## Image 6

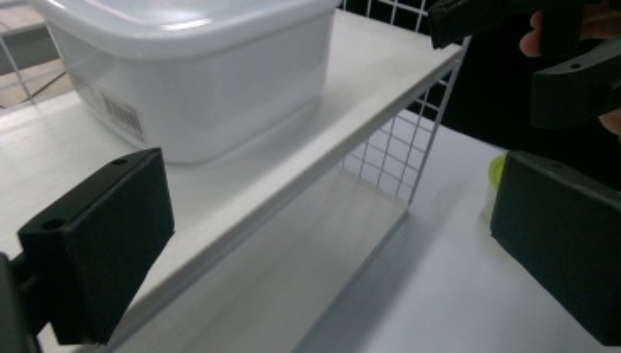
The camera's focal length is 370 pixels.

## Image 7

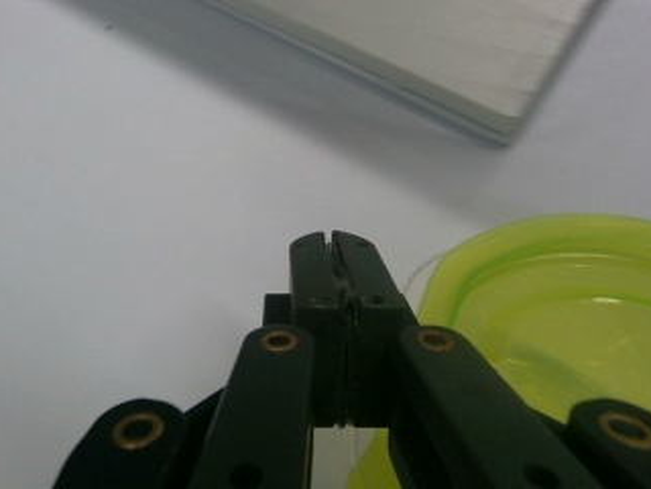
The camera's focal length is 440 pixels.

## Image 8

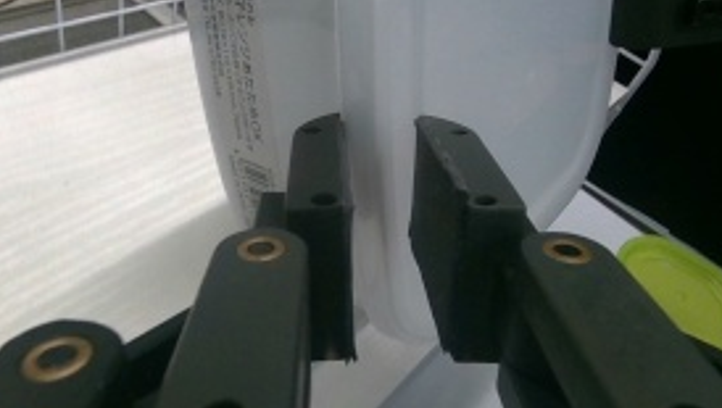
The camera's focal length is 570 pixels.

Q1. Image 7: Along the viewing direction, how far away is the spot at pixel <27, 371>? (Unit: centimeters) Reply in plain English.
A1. Its depth is about 14.8 centimetres.

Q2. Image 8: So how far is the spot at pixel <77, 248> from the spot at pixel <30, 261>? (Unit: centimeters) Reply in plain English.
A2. approx 2.9 centimetres

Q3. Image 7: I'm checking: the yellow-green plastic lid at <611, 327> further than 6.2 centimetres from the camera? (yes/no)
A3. yes

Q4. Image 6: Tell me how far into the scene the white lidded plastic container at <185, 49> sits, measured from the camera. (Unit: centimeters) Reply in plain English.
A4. 13.4 centimetres, roughly.

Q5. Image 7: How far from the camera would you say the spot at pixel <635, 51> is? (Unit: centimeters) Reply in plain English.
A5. I'd estimate 22.5 centimetres.

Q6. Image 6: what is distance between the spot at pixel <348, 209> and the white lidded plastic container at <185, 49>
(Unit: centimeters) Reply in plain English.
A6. My estimate is 29.9 centimetres.

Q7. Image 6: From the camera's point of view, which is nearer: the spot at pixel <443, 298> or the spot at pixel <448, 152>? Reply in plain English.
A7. The spot at pixel <443, 298>, I think.

